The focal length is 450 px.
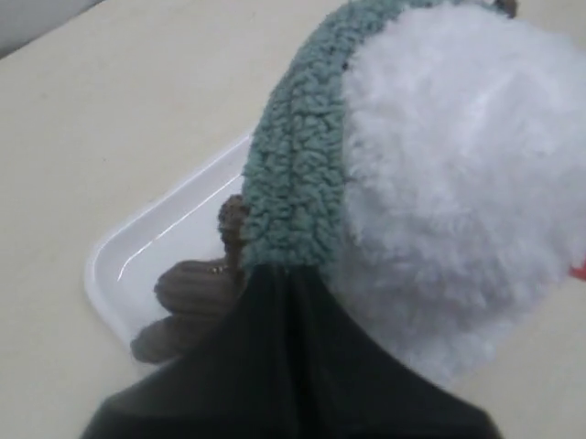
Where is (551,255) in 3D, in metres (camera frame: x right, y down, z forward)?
(0.070, 0.015, 0.122)

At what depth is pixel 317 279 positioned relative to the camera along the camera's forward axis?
0.350 feet

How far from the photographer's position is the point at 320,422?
0.052 m

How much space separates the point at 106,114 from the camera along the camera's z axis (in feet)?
1.018

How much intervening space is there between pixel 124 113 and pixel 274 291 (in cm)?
25.3

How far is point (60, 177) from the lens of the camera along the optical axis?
0.948ft

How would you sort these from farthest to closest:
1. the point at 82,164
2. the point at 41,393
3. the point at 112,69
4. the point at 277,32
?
the point at 277,32 > the point at 112,69 > the point at 82,164 > the point at 41,393

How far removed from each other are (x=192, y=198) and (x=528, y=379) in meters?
0.230

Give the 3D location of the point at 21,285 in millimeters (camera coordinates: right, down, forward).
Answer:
(-154, 50, 261)

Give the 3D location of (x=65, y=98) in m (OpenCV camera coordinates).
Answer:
(-0.155, -0.069, 0.313)

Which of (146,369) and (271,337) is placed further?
(146,369)

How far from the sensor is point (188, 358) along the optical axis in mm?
70

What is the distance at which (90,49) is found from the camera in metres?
0.331

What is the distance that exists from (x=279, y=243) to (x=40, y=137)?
24.8 cm

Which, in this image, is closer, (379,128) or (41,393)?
(379,128)

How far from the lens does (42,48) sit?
12.89 inches

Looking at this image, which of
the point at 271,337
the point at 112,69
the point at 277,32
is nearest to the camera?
the point at 271,337

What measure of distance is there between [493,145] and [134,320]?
21.6 cm

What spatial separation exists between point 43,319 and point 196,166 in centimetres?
12.5

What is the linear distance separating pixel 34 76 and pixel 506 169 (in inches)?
12.51

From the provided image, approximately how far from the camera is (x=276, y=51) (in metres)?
0.347

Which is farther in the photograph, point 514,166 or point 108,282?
point 108,282

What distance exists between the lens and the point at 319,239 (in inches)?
4.60
